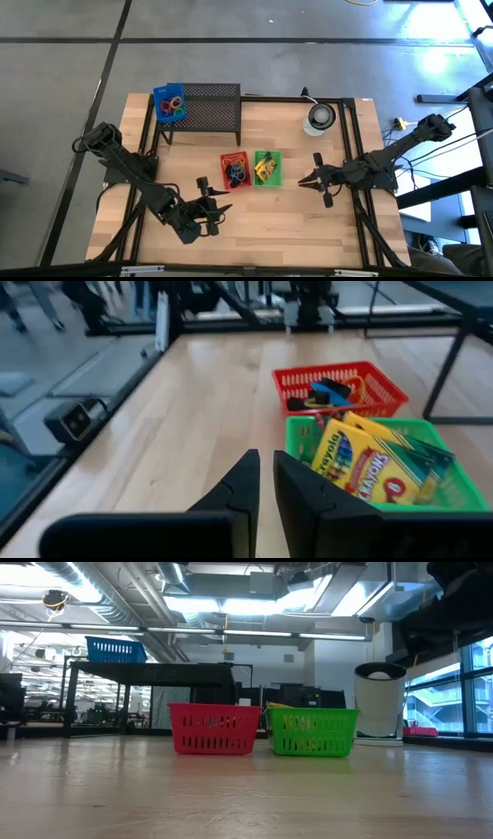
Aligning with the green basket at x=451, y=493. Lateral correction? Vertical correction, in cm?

right: 16.7 cm, down: 8.0 cm

